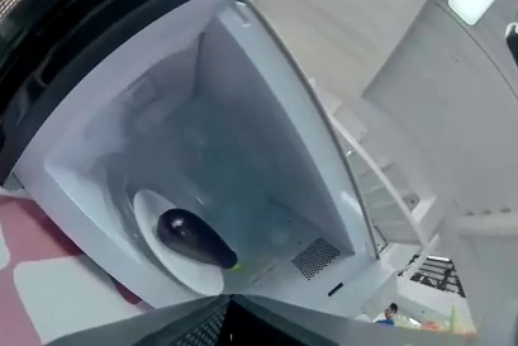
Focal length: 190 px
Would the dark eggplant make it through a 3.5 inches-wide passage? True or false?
true
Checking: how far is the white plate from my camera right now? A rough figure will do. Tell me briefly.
Close to 8 inches.
